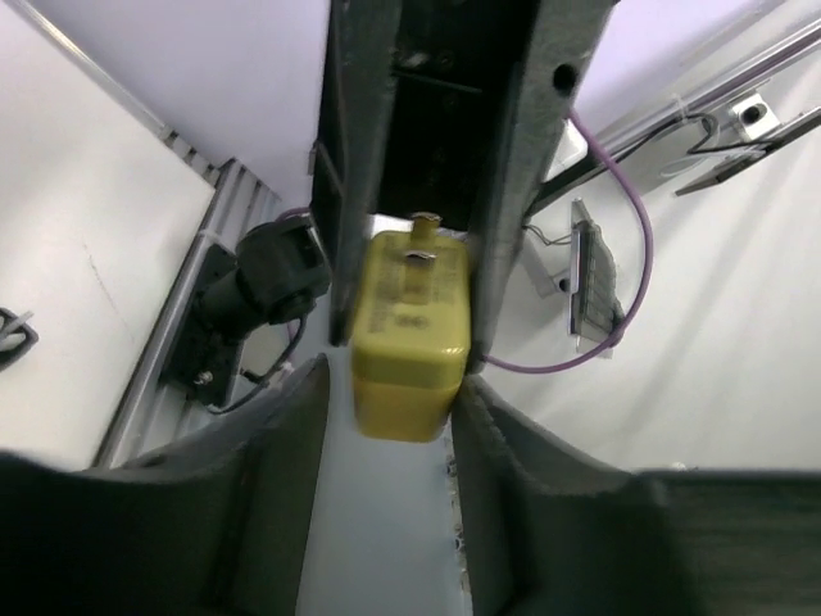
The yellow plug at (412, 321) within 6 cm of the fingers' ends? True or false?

True.

